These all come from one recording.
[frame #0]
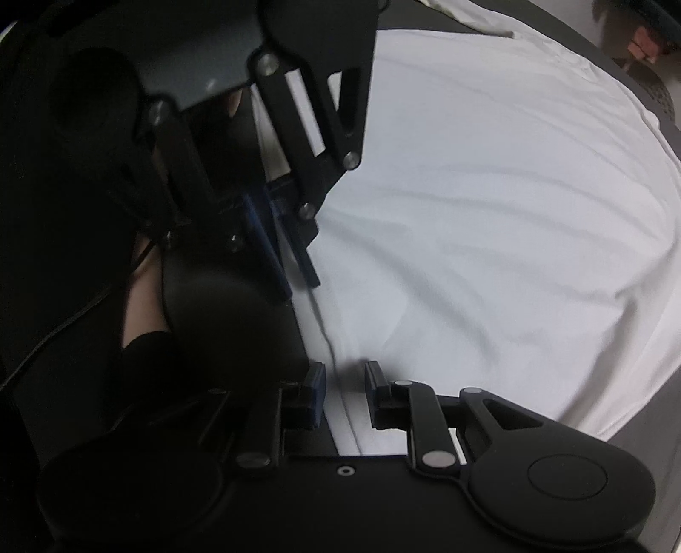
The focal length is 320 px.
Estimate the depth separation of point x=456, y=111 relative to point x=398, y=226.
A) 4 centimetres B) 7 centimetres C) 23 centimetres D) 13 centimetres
A)
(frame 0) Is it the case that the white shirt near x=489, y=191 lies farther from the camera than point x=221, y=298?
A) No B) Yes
B)
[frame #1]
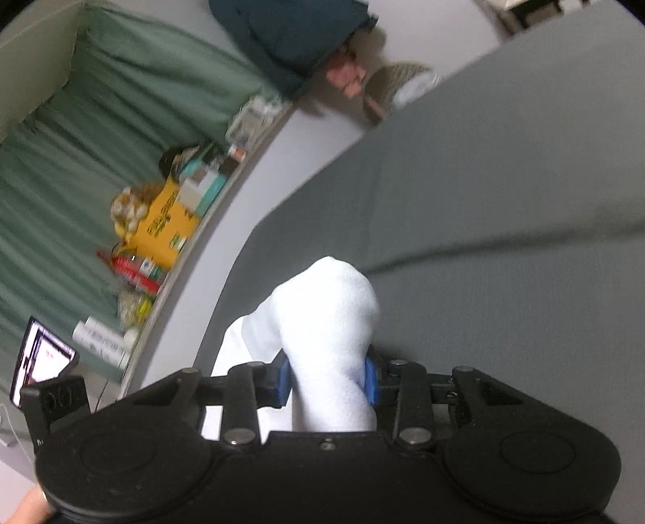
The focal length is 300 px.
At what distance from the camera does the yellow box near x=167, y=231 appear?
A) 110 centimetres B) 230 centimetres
A)
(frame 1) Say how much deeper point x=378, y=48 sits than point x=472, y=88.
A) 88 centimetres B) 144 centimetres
A)
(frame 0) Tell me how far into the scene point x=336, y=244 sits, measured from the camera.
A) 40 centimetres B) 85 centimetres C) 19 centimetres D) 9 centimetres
C)
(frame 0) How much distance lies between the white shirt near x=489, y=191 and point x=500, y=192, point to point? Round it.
1 centimetre
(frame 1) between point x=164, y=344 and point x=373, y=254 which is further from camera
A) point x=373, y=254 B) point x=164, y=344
B)
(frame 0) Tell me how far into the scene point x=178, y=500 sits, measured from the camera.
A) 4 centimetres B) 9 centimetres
A)
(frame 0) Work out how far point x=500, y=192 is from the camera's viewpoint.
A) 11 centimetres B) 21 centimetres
B)
